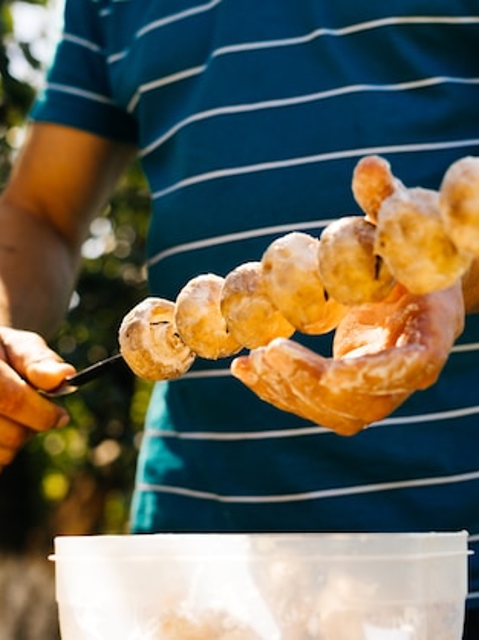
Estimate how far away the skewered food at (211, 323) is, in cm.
114.2
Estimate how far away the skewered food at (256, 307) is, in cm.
108.1
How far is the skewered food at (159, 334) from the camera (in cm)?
121.0
